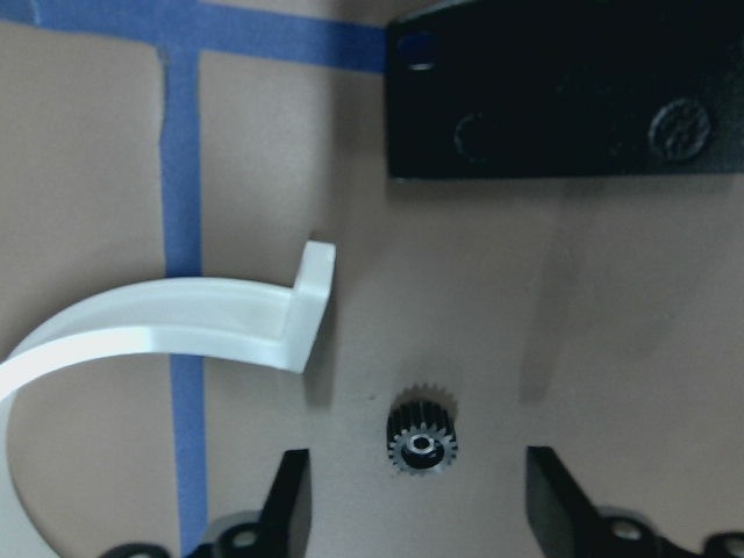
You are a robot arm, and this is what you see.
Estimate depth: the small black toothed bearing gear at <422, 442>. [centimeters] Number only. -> 16.5
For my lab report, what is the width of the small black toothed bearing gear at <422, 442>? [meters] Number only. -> 0.020
